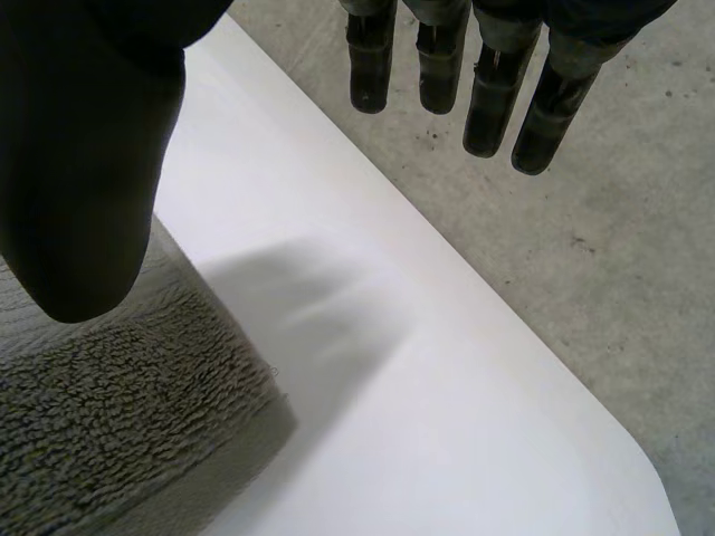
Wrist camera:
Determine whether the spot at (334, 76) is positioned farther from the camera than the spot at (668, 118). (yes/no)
yes

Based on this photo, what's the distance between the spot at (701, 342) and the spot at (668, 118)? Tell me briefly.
The distance is about 232 mm.

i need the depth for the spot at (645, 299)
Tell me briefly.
Somewhere near 469 mm.

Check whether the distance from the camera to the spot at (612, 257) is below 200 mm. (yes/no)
no

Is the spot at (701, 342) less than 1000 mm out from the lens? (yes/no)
yes

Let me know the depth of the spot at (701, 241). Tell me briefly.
About 437 mm from the camera.

